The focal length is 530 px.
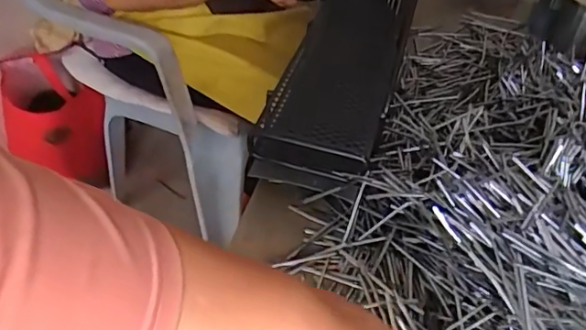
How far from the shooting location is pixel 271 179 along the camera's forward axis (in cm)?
67.0

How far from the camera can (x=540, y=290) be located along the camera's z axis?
0.500 metres

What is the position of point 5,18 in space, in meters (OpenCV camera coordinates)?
(-0.544, -0.277, 1.039)

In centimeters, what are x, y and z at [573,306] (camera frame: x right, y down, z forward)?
(26.1, 13.2, 47.3)

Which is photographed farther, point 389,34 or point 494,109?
point 389,34

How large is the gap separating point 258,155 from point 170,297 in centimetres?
41.4

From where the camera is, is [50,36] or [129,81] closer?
[129,81]

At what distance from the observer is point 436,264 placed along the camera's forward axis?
22.63 inches

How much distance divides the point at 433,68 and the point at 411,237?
40.0 centimetres

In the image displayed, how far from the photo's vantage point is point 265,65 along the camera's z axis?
37.03 inches

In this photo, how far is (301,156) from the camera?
64.0 centimetres

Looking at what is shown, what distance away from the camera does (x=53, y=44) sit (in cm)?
125.7

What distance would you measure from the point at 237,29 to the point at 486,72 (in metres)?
0.445

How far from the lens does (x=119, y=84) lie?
3.341ft

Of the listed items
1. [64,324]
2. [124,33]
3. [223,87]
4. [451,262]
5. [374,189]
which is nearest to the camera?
[64,324]

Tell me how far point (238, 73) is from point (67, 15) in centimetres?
28.2

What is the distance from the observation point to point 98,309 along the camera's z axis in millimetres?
220

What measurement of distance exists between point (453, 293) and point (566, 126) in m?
0.268

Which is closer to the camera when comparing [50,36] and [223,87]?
[223,87]

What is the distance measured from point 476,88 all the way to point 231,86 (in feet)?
1.415

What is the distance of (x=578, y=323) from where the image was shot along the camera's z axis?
1.539ft

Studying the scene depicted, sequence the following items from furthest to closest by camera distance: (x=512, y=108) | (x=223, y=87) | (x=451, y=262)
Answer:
1. (x=223, y=87)
2. (x=512, y=108)
3. (x=451, y=262)

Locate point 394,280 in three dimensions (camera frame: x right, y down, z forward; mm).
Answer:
(113, 128, 578)
